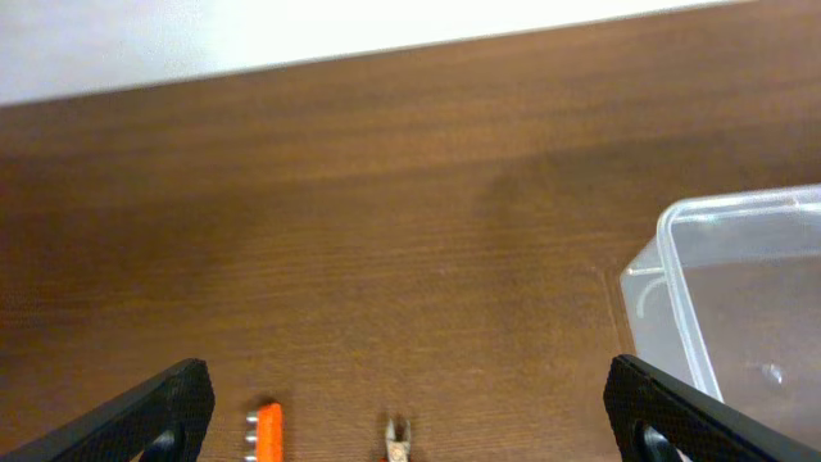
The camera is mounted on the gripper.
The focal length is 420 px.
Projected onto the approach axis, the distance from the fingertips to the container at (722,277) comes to 18.9 cm.
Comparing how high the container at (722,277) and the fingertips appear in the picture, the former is higher.
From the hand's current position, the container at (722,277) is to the right.
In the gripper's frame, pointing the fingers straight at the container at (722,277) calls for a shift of 23.1 cm right and 9.2 cm down.
